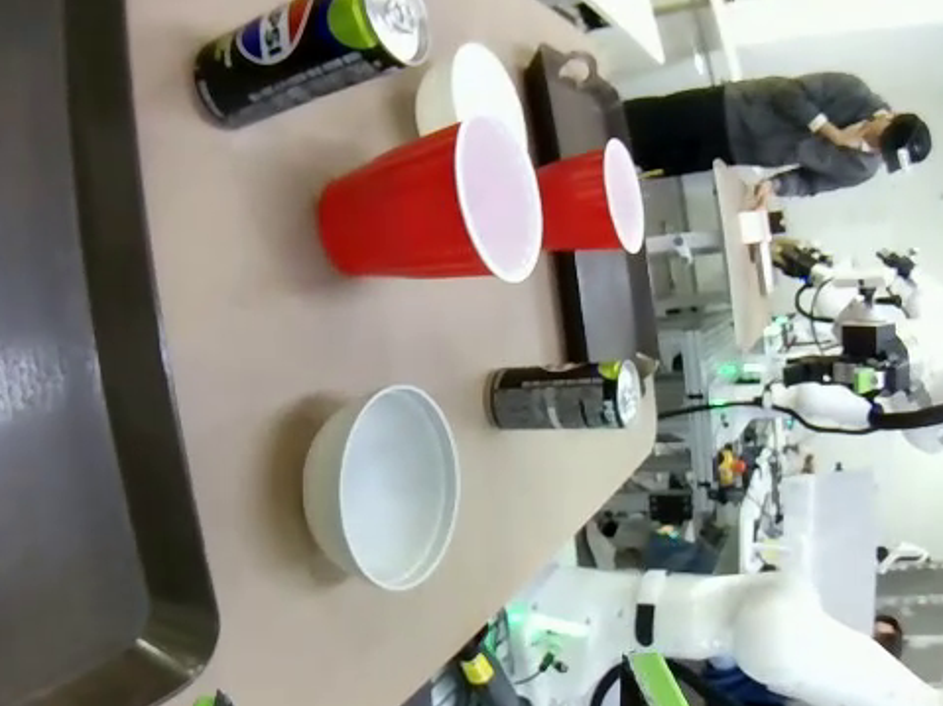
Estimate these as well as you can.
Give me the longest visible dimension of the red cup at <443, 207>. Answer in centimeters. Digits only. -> 13.0
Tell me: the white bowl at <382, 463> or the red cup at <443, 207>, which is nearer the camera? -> red cup
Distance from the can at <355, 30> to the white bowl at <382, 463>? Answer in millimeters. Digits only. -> 259
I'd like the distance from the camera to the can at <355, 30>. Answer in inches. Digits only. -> 10.9
